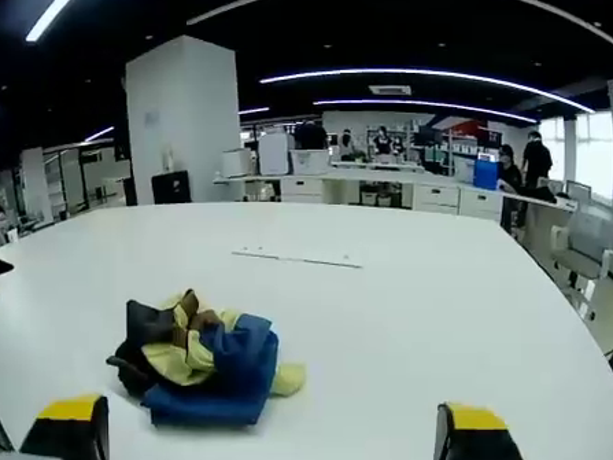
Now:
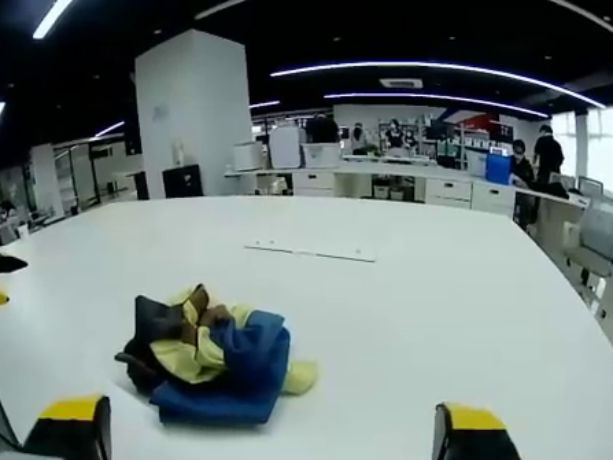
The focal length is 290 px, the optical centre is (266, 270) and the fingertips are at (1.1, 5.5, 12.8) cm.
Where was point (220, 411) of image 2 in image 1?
[210, 412]
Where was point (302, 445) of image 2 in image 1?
[292, 447]
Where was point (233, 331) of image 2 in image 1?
[223, 335]
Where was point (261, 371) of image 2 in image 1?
[250, 373]
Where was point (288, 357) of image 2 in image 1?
[276, 360]
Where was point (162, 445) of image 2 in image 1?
[155, 446]
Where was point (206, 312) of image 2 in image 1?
[196, 316]
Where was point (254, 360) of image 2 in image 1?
[243, 362]
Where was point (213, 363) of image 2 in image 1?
[203, 365]
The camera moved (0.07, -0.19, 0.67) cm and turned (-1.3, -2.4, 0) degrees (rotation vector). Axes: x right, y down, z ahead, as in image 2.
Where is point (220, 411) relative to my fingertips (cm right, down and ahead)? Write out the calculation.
In image 1: (210, 412)
Lens distortion: too large to triangulate
Depth by eye ≈ 23.0 cm
Right of the camera ≈ -4.0 cm
Down from the camera ≈ 12.3 cm
From the fingertips = (right, down, depth) − fingertips = (-4.0, 12.3, 23.0) − (1.1, 5.5, 12.8) = (-5.1, 6.8, 10.2) cm
Would the fingertips close on that exact spot? no
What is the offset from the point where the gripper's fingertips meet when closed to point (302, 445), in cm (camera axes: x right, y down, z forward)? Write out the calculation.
In image 1: (292, 447)
Lens distortion: too large to triangulate
Depth by eye ≈ 20.4 cm
Right of the camera ≈ 2.9 cm
Down from the camera ≈ 14.2 cm
From the fingertips = (right, down, depth) − fingertips = (2.9, 14.2, 20.4) − (1.1, 5.5, 12.8) = (1.8, 8.7, 7.6) cm
Would the fingertips close on that exact spot? no
